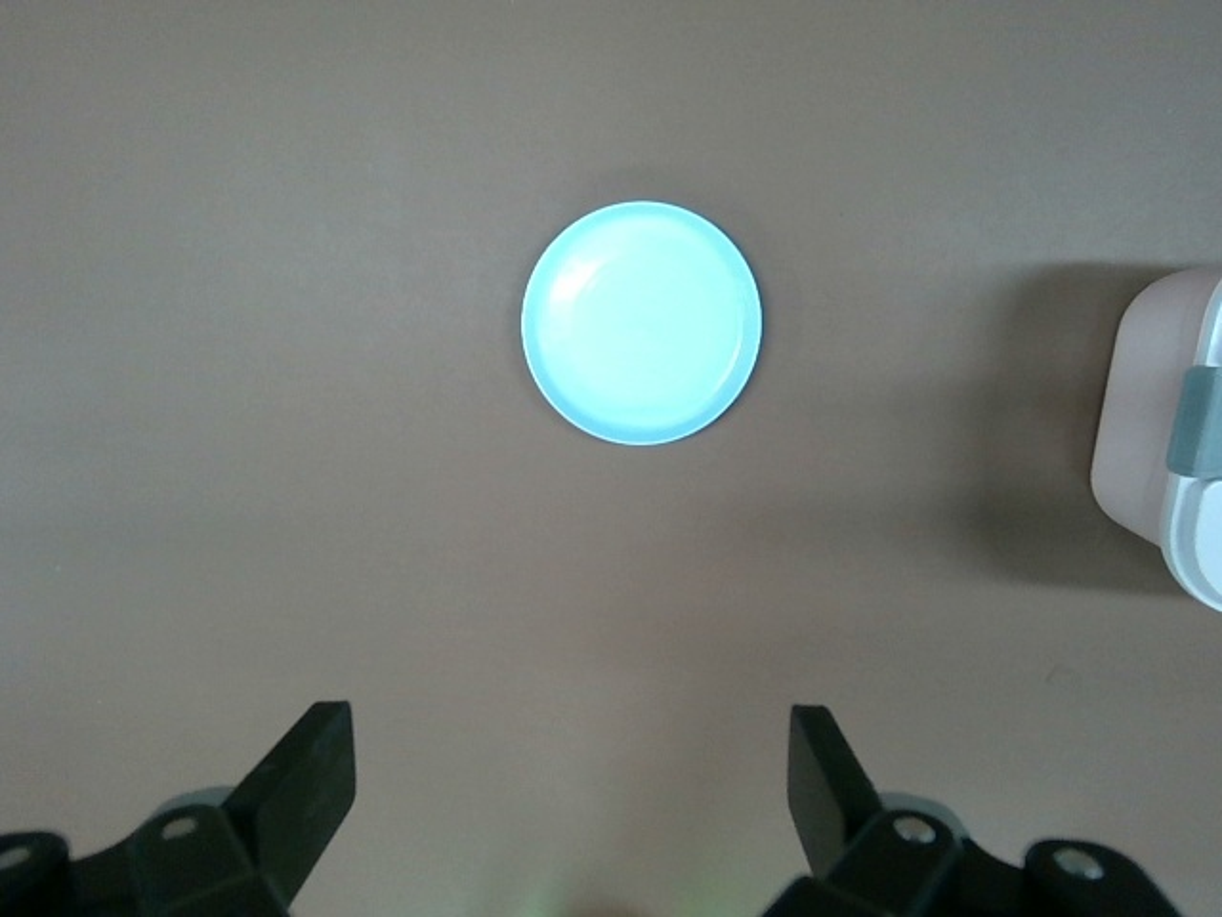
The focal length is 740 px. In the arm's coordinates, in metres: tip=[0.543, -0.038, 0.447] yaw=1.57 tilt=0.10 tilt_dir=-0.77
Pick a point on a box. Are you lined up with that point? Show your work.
Box: at (1167, 449)
Spot straight below the gripper: (641, 455)
Offset right in the picture ≈ 0.323 m
Offset up in the picture ≈ 0.020 m
Picture right, in the arm's axes = (cos(yaw), sin(yaw)) = (cos(1.57), sin(1.57)) = (0.001, 1.000)
Picture up, in the arm's axes = (-sin(yaw), cos(yaw)) = (-1.000, 0.001)
Move = offset right * picture right + offset up * picture up = 0.323 * (0.001, 1.000) + 0.020 * (-1.000, 0.001) = (-0.020, 0.323) m
New position = tip + move = (0.543, -0.038) + (-0.020, 0.323) = (0.523, 0.285) m
Length of the move = sqrt((-0.020)^2 + 0.323^2) = 0.324 m
Lined up (within 0.02 m)? 0.324 >= 0.02, so no
